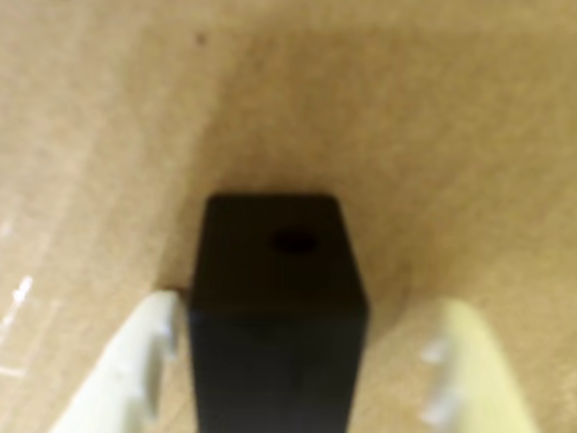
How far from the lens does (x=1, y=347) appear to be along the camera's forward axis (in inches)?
4.72

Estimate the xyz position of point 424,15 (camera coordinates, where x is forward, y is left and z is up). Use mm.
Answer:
(93, -15, 23)

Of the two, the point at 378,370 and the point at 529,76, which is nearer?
the point at 529,76

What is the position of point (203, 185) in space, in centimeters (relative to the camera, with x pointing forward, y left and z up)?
(10.5, 1.1, 0.4)

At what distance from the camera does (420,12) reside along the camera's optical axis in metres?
0.093

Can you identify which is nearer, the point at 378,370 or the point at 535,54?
the point at 535,54

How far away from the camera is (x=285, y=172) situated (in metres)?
0.104

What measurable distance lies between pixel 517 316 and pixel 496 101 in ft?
0.125

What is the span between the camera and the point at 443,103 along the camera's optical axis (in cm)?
10.0

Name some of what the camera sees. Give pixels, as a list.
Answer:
- small black block (276, 319)

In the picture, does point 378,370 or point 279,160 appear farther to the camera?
point 378,370

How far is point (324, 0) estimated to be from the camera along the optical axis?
0.300 feet

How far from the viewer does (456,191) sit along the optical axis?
0.355ft

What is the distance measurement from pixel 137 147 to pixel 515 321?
0.061 meters

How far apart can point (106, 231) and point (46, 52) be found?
0.083 feet

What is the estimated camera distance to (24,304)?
0.115m

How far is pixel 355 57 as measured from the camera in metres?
0.096

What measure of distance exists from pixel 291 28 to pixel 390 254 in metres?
0.036
